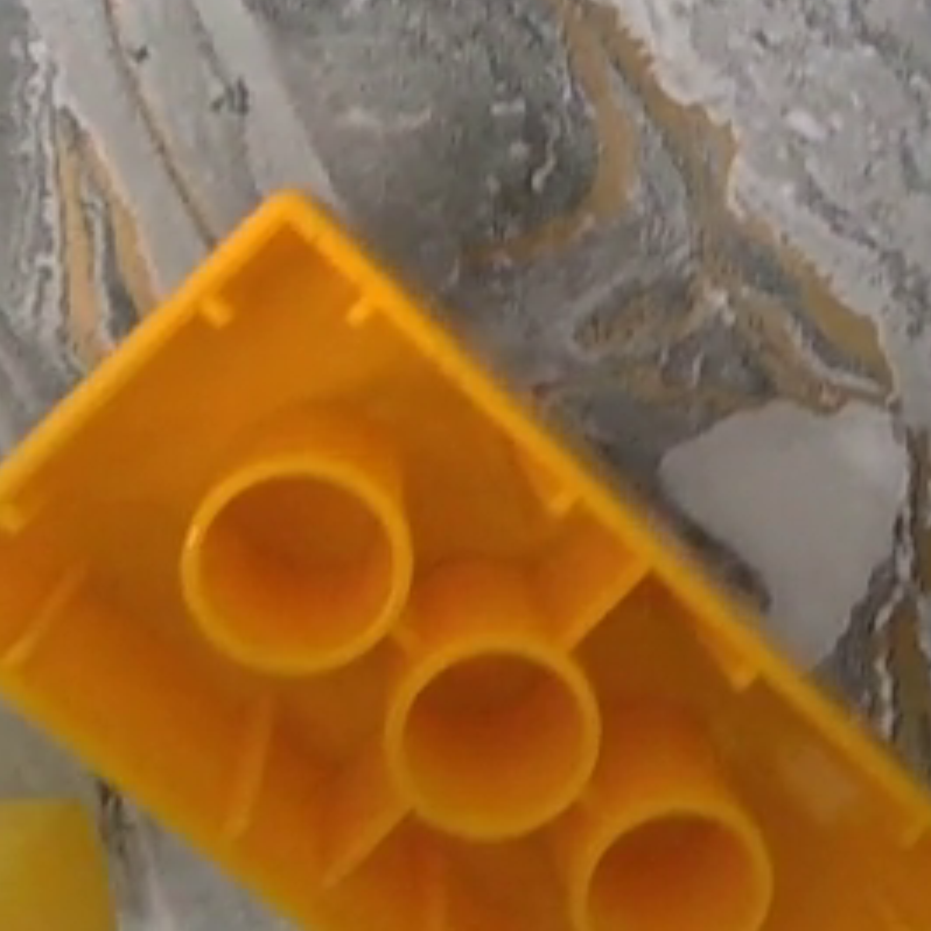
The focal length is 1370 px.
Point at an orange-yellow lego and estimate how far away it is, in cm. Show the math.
Position in the image: (295, 572)
Edges: (282, 909), (646, 526)
Size in pixels = √((646 - 282)² + (909 - 526)²) = 528 px
Actual size ≈ 3.1 cm
Depth = focal length × actual size / size in pixels = 1370 × 3.1 / 528 = 8.0 cm
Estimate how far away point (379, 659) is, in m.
0.09
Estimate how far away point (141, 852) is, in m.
0.10
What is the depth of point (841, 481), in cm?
10.7
